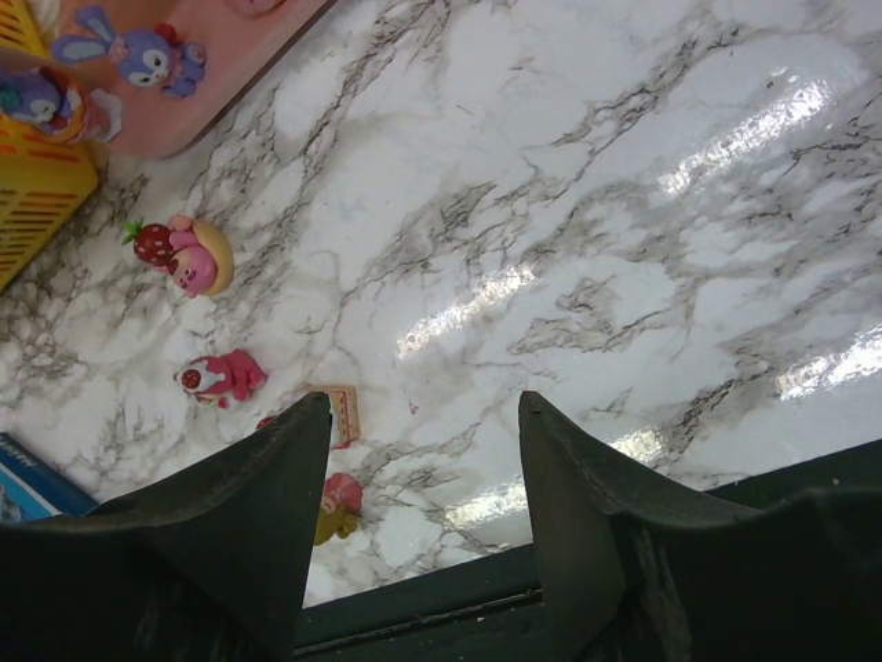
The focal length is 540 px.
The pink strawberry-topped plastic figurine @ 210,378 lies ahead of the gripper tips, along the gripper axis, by 139 millimetres.
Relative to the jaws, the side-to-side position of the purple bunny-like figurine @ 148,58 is 177 millimetres to the left.
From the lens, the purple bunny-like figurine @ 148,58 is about 334 millimetres away.
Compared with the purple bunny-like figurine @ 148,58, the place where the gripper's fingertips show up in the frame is lower.
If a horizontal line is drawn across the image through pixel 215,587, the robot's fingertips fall above it.
